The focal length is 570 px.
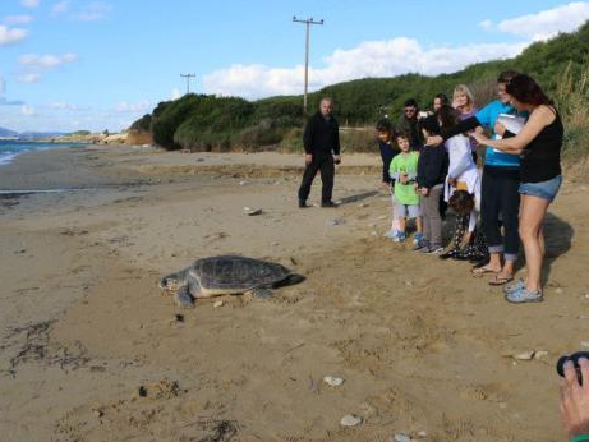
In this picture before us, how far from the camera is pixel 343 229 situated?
809cm

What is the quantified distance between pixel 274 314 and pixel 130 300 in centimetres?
158

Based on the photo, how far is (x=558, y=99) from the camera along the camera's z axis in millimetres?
13234

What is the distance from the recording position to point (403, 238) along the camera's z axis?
7114mm

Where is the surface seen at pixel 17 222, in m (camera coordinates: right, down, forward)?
(-5.21, 0.04, 10.49)

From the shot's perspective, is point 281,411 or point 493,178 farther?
point 493,178

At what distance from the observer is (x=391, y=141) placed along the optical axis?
26.3ft

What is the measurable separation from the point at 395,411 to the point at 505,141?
236 cm

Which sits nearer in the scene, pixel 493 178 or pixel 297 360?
pixel 297 360

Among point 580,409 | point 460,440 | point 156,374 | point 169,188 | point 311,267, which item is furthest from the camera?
point 169,188

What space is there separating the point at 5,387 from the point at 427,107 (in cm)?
2436

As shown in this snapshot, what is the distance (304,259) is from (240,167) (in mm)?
13350

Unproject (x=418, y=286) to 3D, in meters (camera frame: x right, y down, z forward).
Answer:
(1.17, 0.62, 5.40)

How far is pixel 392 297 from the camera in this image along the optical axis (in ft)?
17.0

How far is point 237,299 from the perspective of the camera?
544cm

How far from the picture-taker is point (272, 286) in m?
5.63

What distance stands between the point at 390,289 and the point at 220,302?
1.63m

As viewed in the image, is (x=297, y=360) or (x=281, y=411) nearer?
(x=281, y=411)

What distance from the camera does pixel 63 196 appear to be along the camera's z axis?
1486 centimetres

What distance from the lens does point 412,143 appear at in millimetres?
7305

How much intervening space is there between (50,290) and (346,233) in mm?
3858

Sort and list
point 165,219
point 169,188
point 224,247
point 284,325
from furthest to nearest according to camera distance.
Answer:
point 169,188, point 165,219, point 224,247, point 284,325

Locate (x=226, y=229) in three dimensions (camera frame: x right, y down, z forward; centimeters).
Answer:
(-102, 13, 852)
